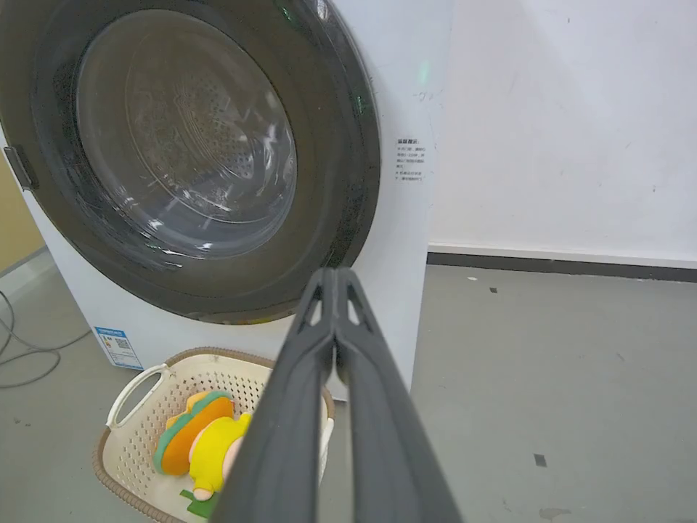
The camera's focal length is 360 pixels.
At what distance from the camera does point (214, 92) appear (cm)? Estimated at 42.6 cm.
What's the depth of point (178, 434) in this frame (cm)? It's roughly 52.5 cm from the lens.
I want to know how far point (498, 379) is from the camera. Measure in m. Estimated at 0.719 m.
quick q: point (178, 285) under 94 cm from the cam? yes
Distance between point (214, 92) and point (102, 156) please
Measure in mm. The distance is about 193 mm.
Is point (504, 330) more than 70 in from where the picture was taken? no
